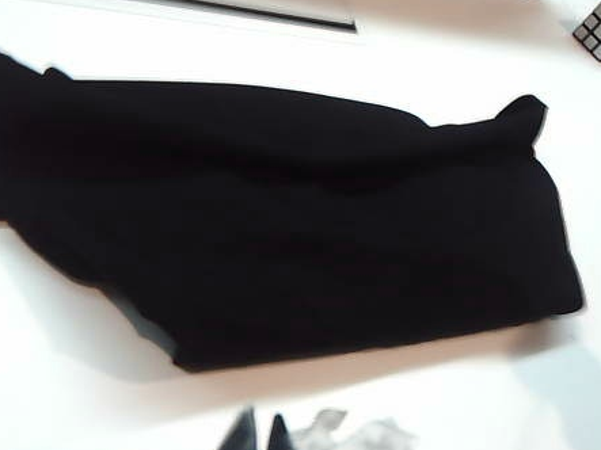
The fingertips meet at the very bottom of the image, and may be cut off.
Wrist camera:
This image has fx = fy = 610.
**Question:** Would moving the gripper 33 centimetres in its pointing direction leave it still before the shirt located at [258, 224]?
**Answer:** No

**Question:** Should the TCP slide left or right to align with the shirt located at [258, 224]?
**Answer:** Left

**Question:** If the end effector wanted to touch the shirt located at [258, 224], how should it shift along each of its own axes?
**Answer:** 3.1 centimetres to the left, 11.4 centimetres down, 24.2 centimetres forward

